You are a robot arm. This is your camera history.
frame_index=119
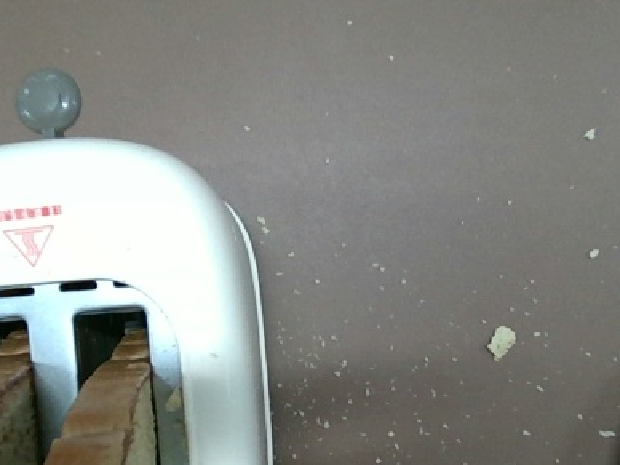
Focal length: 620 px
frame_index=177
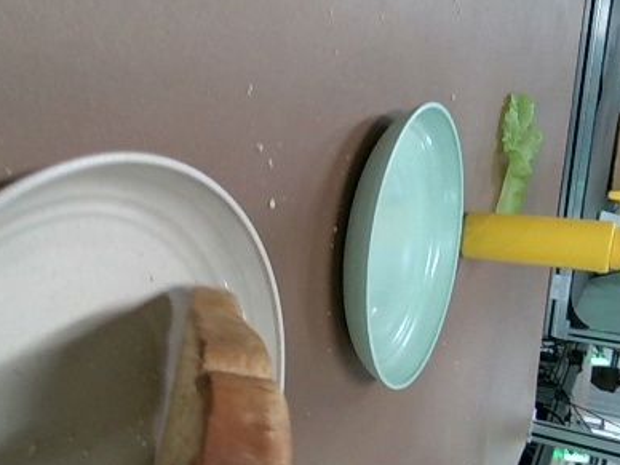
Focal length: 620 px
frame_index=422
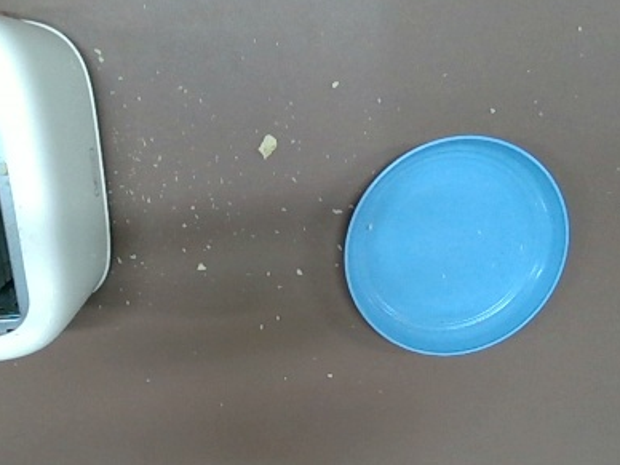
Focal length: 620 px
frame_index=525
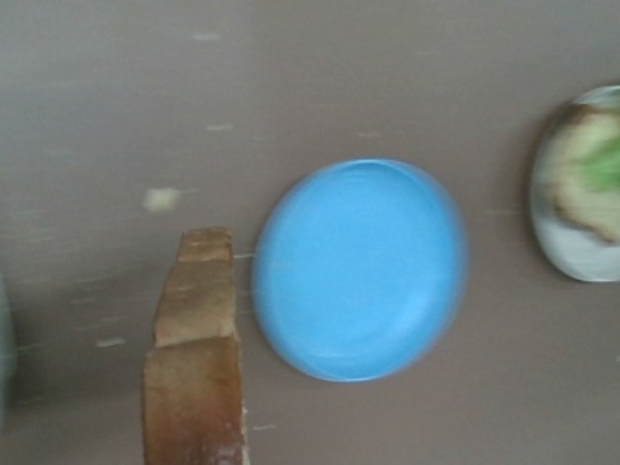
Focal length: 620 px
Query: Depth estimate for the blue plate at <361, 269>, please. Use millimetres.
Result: 575 millimetres or so.
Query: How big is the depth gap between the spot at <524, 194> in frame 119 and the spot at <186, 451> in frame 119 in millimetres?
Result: By about 178 millimetres.
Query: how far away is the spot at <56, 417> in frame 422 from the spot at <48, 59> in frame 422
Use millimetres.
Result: 346 millimetres
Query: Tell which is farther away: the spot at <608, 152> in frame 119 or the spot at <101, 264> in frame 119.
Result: The spot at <608, 152> in frame 119 is more distant.
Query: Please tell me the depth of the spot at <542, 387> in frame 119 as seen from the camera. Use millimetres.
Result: Close to 372 millimetres.
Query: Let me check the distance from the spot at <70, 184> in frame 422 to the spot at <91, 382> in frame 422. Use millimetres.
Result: The distance is about 237 millimetres.
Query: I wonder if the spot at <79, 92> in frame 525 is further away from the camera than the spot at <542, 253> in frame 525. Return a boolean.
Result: False
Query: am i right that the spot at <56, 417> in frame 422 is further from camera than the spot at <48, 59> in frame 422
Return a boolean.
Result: True
